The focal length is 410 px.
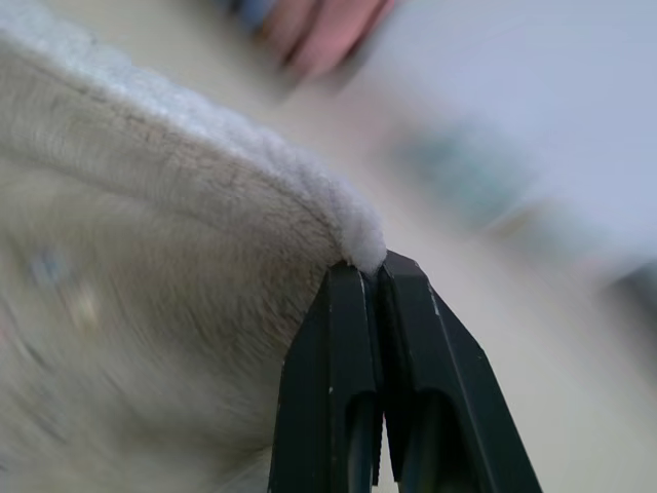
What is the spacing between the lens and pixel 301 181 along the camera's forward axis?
0.08 metres

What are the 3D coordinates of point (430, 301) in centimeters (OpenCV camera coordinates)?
(1.9, 1.0, 7.1)

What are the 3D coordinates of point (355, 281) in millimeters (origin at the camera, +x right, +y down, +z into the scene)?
(6, 7, 78)

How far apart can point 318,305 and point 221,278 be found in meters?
0.03

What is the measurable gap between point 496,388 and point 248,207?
0.193 ft

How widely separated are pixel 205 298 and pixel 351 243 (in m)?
0.04

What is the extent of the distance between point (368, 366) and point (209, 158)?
0.177 feet

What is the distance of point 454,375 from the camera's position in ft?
0.20

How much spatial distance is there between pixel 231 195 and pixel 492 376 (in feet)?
0.20

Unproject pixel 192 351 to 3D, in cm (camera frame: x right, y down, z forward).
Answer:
(-3.4, 2.7, 10.4)

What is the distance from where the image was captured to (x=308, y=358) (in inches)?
2.58

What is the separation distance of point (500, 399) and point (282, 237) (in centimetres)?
5.1

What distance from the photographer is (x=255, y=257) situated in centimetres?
9.3

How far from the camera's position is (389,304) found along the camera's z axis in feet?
0.24

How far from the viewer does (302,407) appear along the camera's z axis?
0.06 meters

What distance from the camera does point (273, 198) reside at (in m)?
0.09

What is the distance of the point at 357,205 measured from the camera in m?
0.08

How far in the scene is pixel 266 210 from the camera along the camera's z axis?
87 mm
